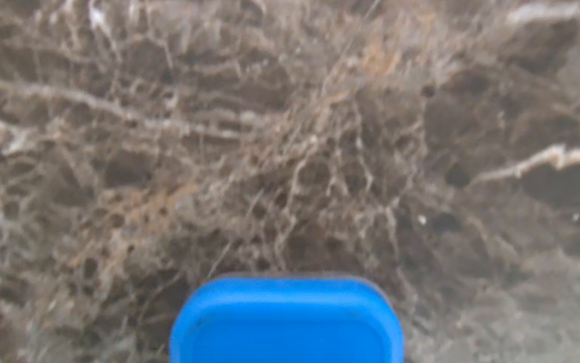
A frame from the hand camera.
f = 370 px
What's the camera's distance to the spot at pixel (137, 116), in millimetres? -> 92 mm
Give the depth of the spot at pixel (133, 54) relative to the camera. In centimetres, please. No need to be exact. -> 9 cm
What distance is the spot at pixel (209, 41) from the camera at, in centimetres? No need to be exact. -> 9 cm
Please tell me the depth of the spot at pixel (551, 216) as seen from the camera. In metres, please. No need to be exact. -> 0.09 m
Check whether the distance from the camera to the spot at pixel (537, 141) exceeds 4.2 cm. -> Yep
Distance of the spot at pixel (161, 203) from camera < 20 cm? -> Yep
